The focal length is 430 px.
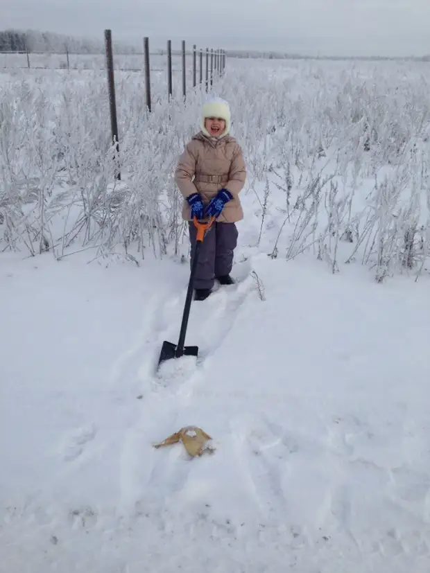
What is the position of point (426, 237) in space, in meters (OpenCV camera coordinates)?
(1.38, -0.32, 2.78)

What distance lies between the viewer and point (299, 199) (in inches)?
130

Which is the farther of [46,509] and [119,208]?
[119,208]

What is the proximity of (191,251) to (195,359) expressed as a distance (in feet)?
2.93

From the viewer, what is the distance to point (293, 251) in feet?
10.4

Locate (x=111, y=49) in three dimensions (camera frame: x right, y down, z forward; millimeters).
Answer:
(-1042, -2385, 4281)

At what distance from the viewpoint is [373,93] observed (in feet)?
23.6

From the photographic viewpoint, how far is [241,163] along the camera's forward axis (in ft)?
8.23

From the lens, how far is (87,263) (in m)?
2.97

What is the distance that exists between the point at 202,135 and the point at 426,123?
17.2 feet

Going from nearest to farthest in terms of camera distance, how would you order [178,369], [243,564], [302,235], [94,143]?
1. [243,564]
2. [178,369]
3. [302,235]
4. [94,143]

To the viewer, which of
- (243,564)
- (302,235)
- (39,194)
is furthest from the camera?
(302,235)

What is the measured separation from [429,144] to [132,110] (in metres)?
4.24

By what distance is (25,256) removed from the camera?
2.99 metres

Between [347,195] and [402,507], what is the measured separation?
2.14 m

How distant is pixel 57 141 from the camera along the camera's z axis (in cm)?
474

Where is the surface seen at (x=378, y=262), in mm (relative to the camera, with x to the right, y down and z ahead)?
(1109, -165, 2893)

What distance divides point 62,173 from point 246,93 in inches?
185

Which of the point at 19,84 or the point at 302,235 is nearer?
the point at 302,235

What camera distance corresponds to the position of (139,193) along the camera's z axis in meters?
3.04

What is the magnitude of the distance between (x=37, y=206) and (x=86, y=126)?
77.2 inches

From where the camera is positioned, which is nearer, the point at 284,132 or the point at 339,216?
the point at 339,216

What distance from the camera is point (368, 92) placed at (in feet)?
23.8
